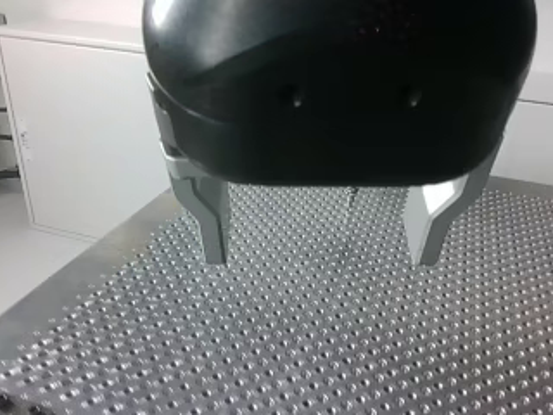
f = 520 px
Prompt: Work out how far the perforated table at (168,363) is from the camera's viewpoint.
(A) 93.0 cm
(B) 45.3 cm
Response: B

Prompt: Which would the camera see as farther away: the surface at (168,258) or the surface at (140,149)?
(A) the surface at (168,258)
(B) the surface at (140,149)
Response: B

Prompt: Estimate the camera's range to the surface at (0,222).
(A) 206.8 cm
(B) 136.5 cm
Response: A

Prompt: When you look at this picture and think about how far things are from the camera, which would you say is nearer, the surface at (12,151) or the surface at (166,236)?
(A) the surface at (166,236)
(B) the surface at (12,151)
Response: A

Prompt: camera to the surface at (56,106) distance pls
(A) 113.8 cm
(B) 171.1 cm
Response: B

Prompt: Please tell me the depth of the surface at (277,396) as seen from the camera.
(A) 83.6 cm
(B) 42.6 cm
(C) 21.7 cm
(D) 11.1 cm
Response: B

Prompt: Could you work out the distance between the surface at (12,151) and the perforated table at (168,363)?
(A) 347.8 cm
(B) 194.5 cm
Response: B

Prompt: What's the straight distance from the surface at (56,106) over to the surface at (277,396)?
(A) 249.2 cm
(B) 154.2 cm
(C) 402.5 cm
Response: B

